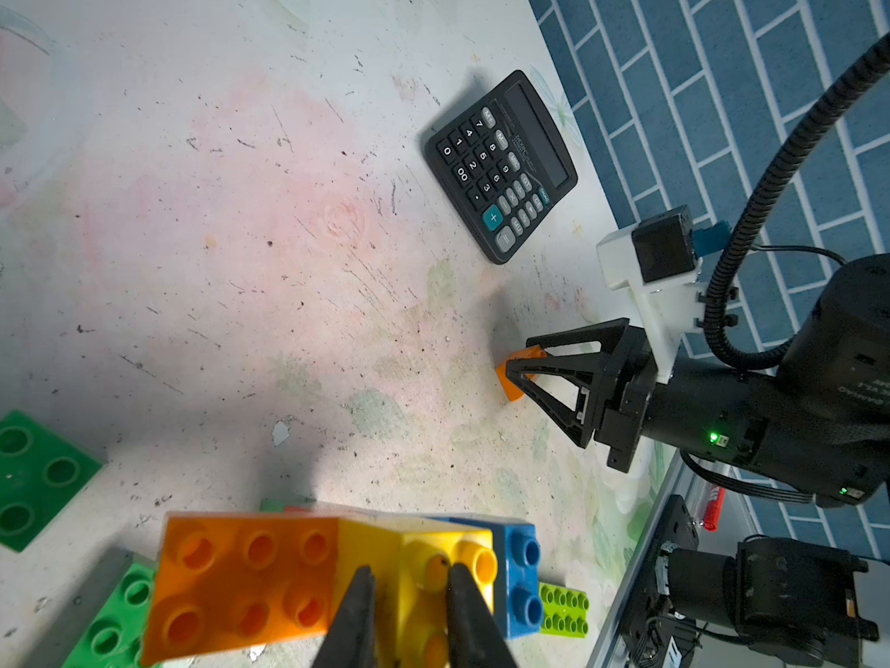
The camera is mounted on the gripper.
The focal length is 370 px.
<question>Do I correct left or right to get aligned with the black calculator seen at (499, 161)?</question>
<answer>Right.</answer>
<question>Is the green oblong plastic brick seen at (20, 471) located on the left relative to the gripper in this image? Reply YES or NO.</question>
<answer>YES.</answer>
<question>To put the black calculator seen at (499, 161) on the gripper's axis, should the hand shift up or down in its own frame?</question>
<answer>Up.</answer>
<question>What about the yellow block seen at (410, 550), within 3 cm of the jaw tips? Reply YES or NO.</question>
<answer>YES.</answer>
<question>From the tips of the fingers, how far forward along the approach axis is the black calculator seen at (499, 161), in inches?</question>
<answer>12.4 in.</answer>
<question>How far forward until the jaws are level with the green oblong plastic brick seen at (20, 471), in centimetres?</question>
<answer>3.1 cm.</answer>
